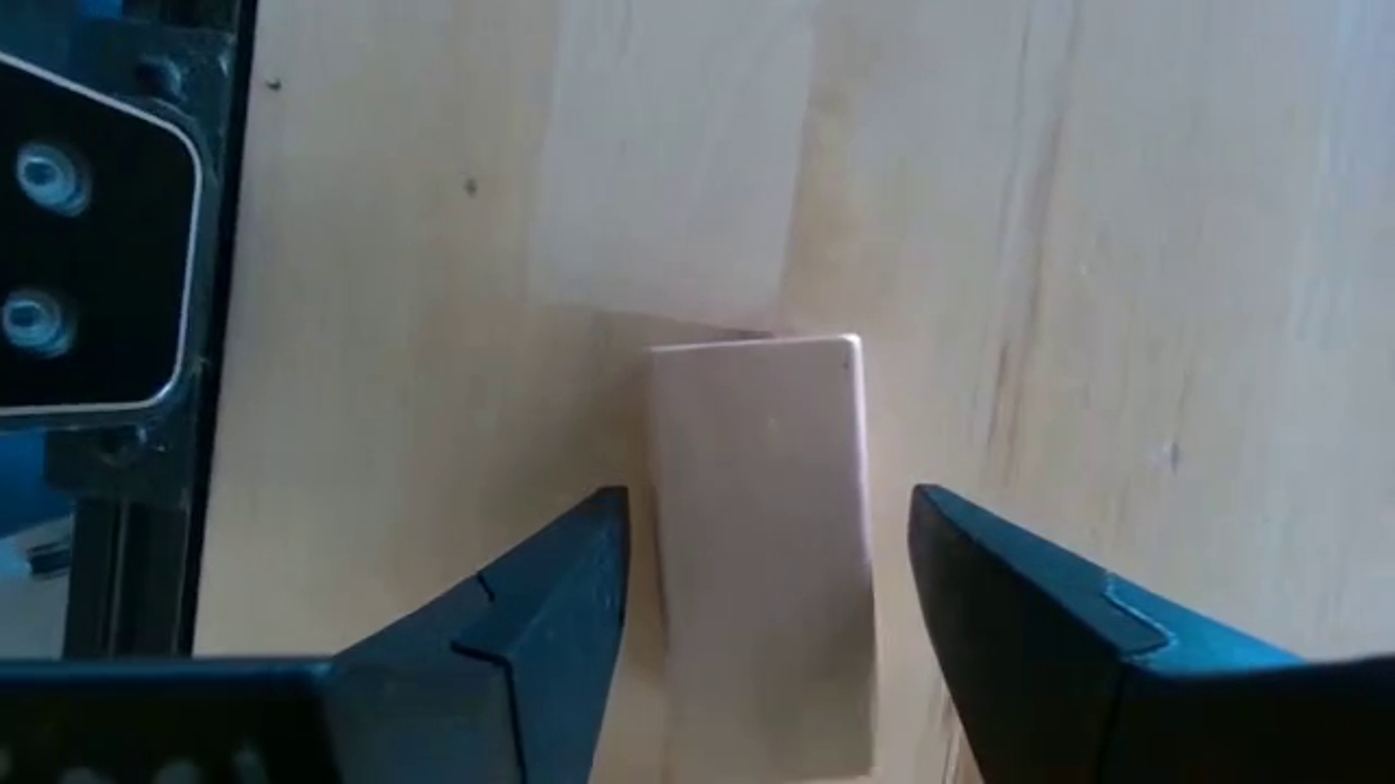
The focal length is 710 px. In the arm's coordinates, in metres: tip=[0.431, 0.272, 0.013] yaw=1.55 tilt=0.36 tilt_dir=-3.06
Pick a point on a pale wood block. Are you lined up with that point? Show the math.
Pale wood block: pixel (761, 523)
Going straight down, the gripper lands at: (778, 514)
Offset right in the picture ≈ -0.003 m
Offset up in the picture ≈ 0.002 m
Picture right, in the arm's axes = (cos(yaw), sin(yaw)) = (cos(1.55), sin(1.55)) = (0.021, 1.000)
Picture up, in the arm's axes = (-sin(yaw), cos(yaw)) = (-1.000, 0.021)
Move = offset right × picture right + offset up × picture up = -0.003 × (0.021, 1.000) + 0.002 × (-1.000, 0.021) = (-0.002, -0.003) m
New position = tip + move = (0.431, 0.272) + (-0.002, -0.003) = (0.429, 0.269) m
Distance to move = √((-0.002)² + (-0.003)²) = 0.004 m
Lined up (within 0.02 m)? 0.004 < 0.02, so yes
